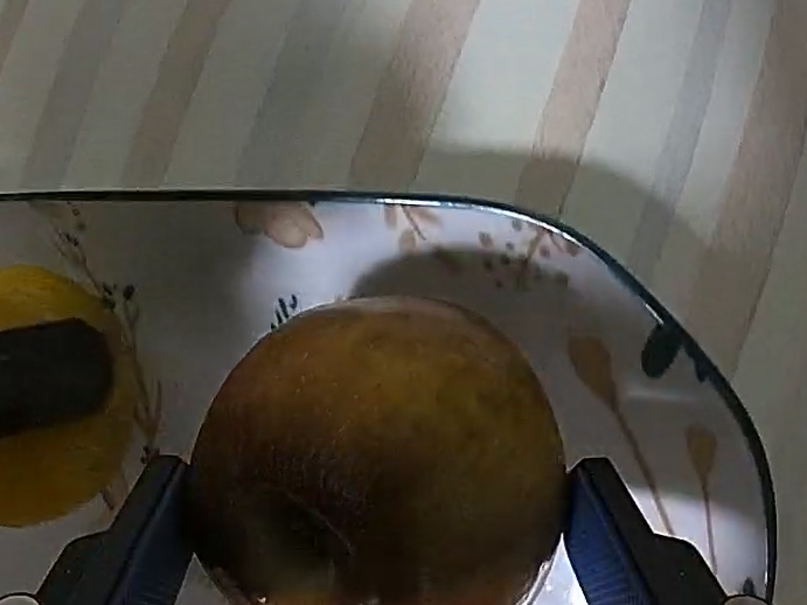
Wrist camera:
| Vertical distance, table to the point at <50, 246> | 0.8 inches. |
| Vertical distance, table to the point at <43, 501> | 2.0 inches. |
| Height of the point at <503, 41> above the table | 0.0 inches. |
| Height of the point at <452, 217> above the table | 1.1 inches. |
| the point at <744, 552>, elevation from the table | 1.1 inches. |
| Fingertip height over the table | 1.3 inches. |
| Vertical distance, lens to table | 6.2 inches. |
